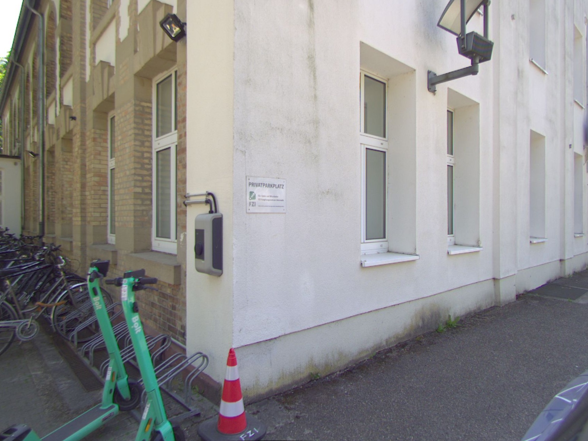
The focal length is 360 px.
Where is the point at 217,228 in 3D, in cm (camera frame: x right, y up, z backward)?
(-60, -6, -282)

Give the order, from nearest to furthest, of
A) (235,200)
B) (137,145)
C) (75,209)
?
(235,200) → (137,145) → (75,209)

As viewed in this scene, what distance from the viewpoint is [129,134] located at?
4825 mm

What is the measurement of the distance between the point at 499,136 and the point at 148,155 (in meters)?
5.73

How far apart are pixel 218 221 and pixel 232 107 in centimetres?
86

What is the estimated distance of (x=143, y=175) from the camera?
4.81 metres

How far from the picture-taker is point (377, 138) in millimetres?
4751

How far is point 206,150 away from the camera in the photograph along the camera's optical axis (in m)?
3.08

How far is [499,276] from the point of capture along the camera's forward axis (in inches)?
252

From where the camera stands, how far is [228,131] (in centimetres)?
285

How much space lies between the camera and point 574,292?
7.74 metres

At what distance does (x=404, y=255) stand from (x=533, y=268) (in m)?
5.11

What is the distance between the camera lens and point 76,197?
6.70 m

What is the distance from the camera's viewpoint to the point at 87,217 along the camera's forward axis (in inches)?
258

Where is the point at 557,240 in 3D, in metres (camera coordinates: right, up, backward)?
(6.35, -0.45, -9.20)

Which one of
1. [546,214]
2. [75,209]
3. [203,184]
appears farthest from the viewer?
[546,214]

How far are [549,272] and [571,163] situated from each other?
2964mm

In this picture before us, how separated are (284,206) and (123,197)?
9.86 feet

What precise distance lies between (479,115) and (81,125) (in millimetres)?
7024

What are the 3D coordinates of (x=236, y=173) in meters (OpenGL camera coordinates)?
(-0.45, 0.35, -2.79)

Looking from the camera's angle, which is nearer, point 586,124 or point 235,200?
point 235,200

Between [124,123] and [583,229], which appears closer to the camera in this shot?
[124,123]

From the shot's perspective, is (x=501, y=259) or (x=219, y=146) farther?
(x=501, y=259)
